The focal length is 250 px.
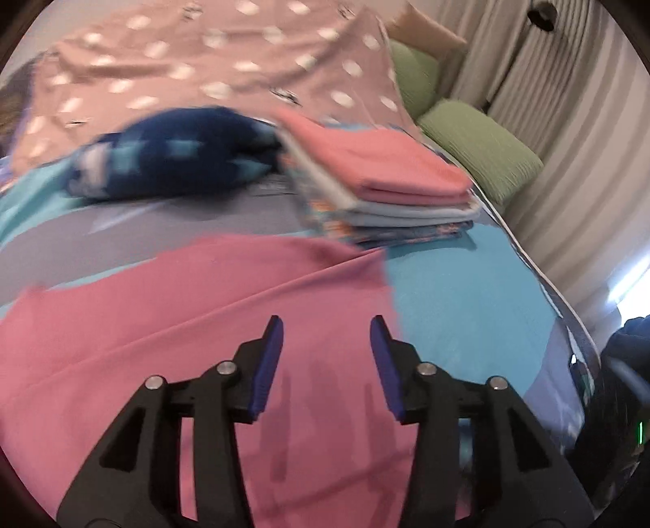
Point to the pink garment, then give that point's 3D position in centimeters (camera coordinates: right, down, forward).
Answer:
[170,325], at (-10.4, 4.6, 14.1)

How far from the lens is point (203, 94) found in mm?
463

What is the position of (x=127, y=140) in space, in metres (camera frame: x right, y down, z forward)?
(-0.221, -0.131, 0.190)

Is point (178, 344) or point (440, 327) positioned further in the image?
point (440, 327)

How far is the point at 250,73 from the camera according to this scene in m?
0.559

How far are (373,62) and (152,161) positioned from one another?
94.1cm

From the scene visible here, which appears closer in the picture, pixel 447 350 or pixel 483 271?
pixel 447 350

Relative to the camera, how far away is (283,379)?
140mm

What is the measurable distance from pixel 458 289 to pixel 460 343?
64 millimetres

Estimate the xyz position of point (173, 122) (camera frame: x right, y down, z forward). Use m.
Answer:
(-0.149, -0.133, 0.185)

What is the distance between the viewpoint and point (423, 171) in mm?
256

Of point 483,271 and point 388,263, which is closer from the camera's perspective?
point 388,263

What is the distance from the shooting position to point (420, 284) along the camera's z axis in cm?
22.3

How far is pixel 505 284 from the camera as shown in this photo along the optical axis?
0.280 m

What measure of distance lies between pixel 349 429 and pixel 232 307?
112mm

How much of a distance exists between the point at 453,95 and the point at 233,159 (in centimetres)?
131.8

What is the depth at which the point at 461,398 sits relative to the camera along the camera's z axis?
0.064 metres

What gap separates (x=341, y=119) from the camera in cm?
64.1
